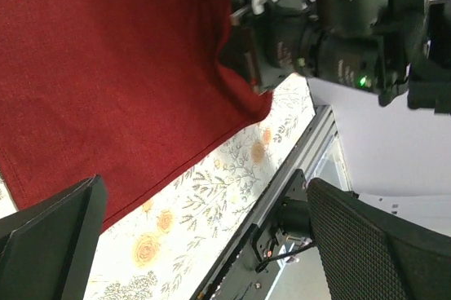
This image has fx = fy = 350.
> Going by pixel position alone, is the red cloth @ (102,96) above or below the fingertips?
above
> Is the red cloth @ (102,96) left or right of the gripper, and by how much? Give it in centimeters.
10.8 cm to the left
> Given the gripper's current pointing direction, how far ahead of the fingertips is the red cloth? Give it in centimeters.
approx. 18.2 cm
